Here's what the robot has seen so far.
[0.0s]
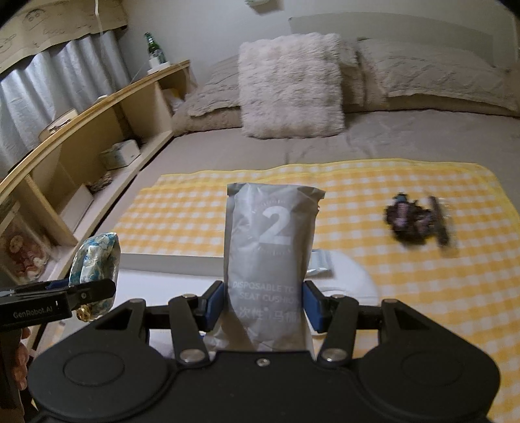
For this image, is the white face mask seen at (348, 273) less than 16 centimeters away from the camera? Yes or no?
no
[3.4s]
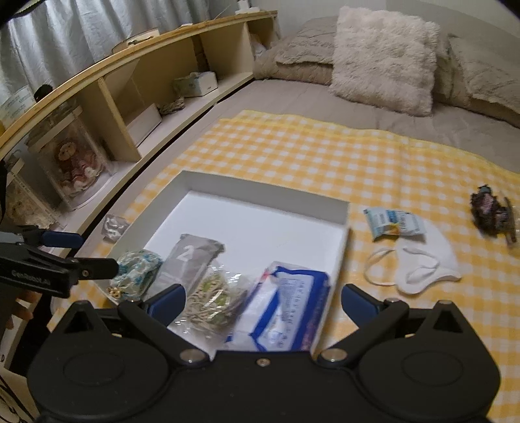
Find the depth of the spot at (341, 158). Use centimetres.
49.2 centimeters
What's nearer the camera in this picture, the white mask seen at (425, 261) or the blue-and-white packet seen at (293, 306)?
the blue-and-white packet
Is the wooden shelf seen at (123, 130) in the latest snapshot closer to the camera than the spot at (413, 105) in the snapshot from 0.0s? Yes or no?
yes
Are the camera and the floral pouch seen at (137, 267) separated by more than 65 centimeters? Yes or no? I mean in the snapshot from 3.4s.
no
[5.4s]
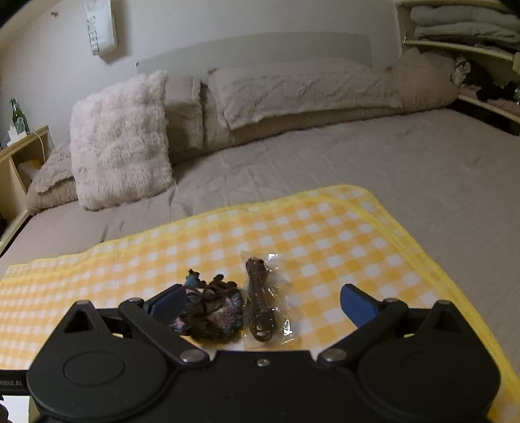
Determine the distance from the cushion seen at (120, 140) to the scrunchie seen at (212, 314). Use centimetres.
53.5 centimeters
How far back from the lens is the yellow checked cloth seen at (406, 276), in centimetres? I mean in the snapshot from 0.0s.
31.9 centimeters
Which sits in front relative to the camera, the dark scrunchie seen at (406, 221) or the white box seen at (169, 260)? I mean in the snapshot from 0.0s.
the dark scrunchie
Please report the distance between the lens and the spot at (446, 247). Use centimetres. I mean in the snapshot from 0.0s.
32.9 centimeters
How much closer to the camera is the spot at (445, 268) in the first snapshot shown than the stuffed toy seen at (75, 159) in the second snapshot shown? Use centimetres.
15.7 centimeters
